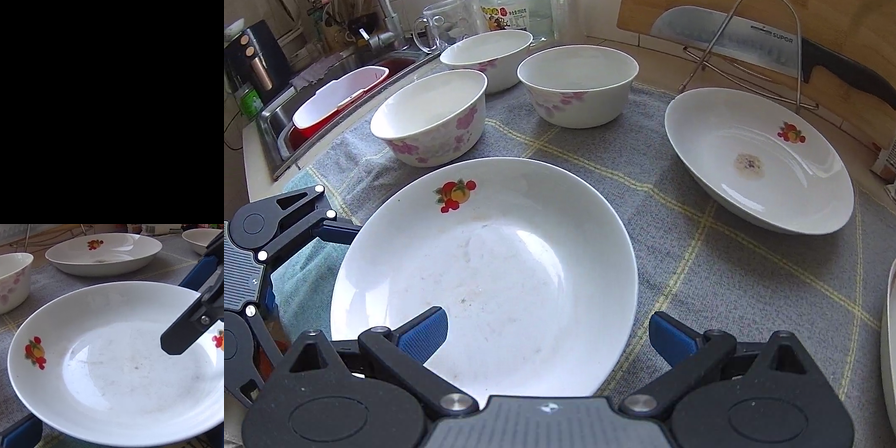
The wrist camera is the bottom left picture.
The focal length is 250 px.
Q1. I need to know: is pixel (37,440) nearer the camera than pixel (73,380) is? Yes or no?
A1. Yes.

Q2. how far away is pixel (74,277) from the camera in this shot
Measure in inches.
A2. 13.8 inches.

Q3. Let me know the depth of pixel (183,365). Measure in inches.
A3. 7.4 inches.

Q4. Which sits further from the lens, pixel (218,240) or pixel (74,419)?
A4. Pixel (218,240).

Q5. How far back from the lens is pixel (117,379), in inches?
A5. 7.1 inches.

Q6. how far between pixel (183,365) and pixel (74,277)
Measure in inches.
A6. 8.8 inches.

